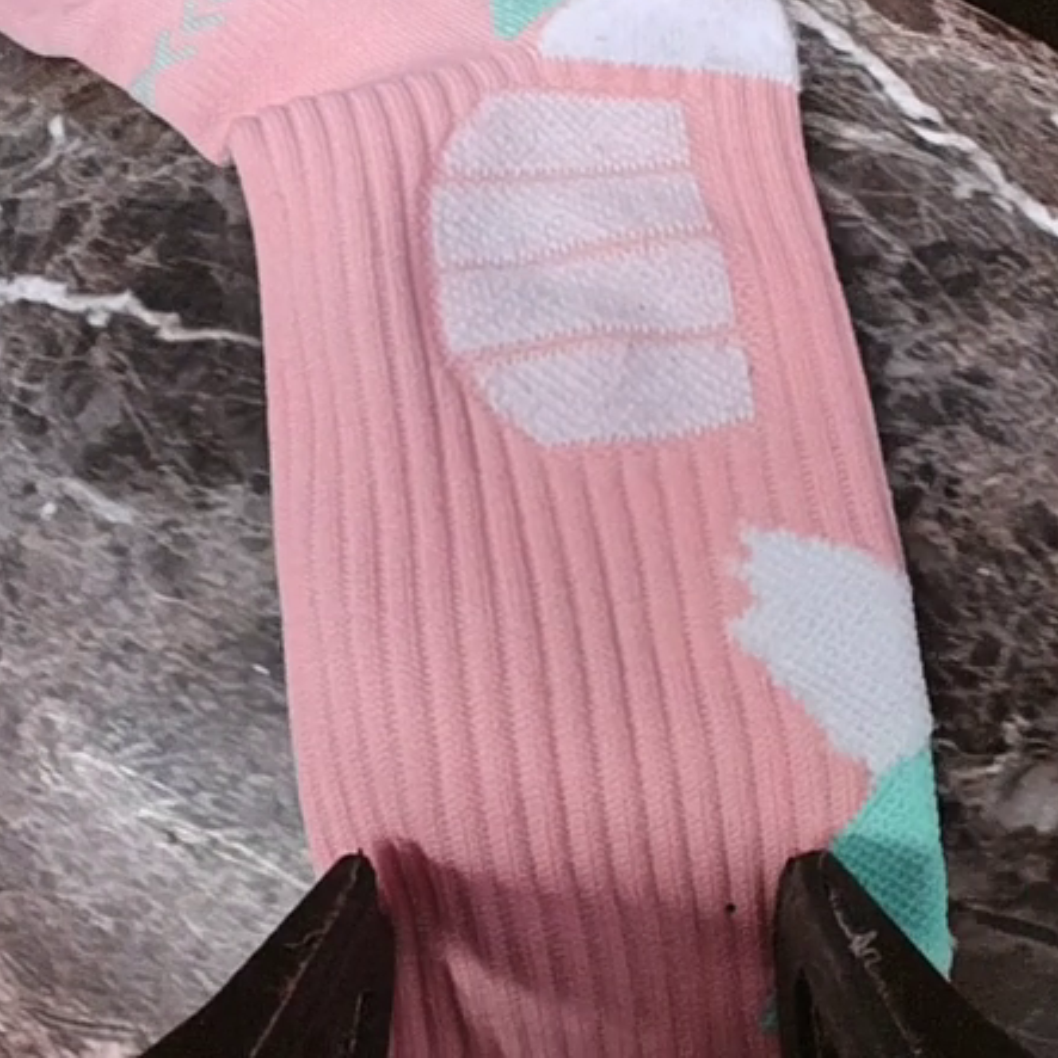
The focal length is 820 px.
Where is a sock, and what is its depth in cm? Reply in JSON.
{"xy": [607, 674], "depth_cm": 9.8}
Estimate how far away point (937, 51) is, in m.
0.132
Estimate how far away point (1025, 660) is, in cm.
10.3
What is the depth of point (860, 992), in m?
0.067
